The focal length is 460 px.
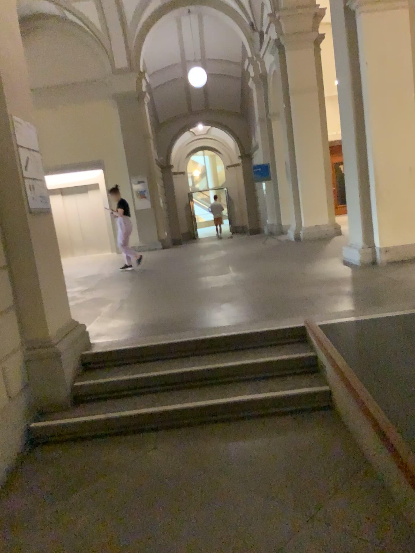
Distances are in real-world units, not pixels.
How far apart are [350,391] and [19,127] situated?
2774 mm

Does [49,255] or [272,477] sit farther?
[49,255]

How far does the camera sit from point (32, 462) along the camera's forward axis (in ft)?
9.44

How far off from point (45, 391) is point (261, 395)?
5.04ft

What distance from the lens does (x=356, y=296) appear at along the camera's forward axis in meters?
4.33

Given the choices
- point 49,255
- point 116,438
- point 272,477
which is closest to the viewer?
point 272,477

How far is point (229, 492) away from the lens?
7.63 feet

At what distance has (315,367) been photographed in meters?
3.40

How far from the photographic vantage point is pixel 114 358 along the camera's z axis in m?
3.71

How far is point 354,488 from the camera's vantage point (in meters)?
2.24

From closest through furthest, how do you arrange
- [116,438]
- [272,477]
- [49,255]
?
[272,477], [116,438], [49,255]

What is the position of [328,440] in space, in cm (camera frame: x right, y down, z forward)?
(69, 96, 267)

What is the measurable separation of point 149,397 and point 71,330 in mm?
834

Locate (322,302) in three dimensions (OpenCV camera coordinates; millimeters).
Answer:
(1053, 255, 4285)

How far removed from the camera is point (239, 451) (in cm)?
269

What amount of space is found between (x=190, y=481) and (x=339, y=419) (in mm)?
1018

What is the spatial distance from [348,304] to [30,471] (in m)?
2.81

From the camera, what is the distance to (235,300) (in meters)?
4.83

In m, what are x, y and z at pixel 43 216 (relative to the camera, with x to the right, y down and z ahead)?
(-1.27, -0.45, 3.56)

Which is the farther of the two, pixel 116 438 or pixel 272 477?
pixel 116 438

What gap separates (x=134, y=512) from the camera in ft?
7.43

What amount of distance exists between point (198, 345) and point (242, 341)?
0.35 metres
